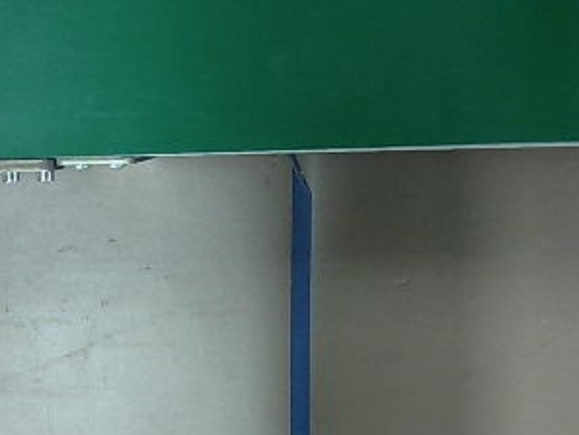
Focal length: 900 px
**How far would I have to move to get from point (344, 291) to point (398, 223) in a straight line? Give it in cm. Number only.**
5

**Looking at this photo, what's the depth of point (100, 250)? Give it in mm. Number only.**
464

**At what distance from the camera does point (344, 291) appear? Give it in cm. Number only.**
47

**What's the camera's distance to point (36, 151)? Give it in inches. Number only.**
15

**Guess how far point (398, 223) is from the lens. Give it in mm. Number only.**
467

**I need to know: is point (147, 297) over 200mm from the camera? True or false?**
true

